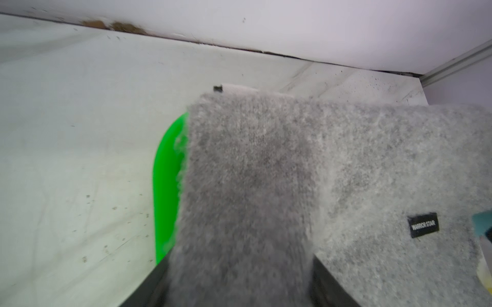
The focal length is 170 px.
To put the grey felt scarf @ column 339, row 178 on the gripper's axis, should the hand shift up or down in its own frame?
up
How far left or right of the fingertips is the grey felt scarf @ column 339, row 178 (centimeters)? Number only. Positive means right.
5.3
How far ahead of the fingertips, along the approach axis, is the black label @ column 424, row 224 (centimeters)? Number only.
3.2
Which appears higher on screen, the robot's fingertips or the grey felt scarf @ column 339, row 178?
the grey felt scarf @ column 339, row 178
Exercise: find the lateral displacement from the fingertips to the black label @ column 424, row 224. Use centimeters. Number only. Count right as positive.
14.0
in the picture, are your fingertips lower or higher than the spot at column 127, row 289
higher
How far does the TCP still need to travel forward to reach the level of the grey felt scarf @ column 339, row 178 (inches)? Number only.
0.6
